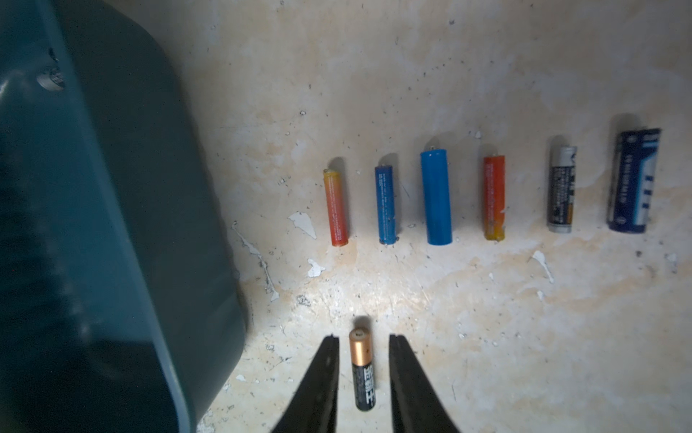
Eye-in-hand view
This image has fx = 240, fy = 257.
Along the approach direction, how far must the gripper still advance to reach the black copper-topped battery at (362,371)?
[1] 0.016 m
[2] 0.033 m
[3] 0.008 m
[2]

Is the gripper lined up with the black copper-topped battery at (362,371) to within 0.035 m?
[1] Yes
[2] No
[2]

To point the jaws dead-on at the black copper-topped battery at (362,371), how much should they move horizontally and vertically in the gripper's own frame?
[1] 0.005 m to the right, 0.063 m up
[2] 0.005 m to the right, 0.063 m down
[2]

